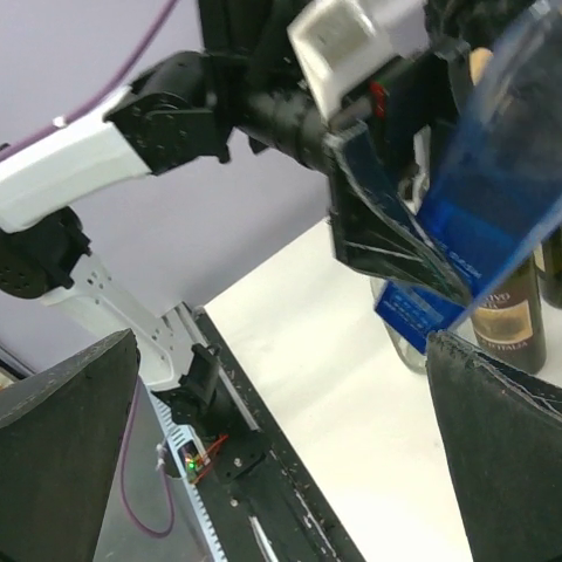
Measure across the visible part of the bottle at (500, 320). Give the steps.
Real span ≈ 7.1 cm
Endpoints: (472, 325), (541, 315)
Apparent span = √((541 - 472)² + (325 - 315)²) = 70 px
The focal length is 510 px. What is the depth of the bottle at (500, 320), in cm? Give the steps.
Distance from the camera = focal length · real span / apparent span = 510 · 7.1 / 70 = 51.7 cm
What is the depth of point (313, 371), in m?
0.747
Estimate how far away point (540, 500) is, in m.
0.083
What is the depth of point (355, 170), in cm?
26.3
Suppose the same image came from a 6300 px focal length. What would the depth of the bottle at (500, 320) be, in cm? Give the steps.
Distance from the camera = focal length · real span / apparent span = 6300 · 7.1 / 70 = 639.0 cm
